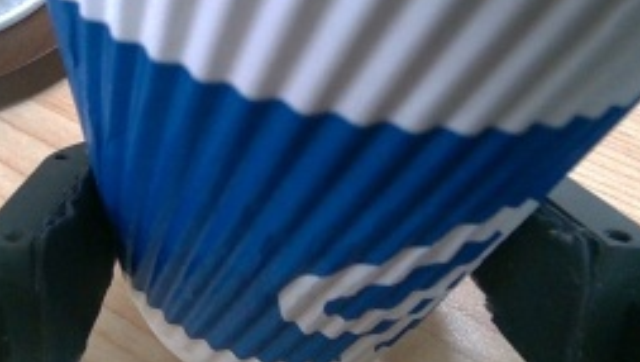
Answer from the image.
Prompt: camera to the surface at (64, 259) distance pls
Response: Along the camera's viewing axis, the surface at (64, 259) is 64 mm out.

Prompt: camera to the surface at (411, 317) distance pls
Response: Along the camera's viewing axis, the surface at (411, 317) is 73 mm out.

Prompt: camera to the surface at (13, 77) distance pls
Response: Along the camera's viewing axis, the surface at (13, 77) is 124 mm out.

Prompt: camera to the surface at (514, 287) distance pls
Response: Along the camera's viewing axis, the surface at (514, 287) is 83 mm out.

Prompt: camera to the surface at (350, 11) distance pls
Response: Along the camera's viewing axis, the surface at (350, 11) is 37 mm out.

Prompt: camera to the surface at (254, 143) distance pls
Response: Along the camera's viewing axis, the surface at (254, 143) is 48 mm out.

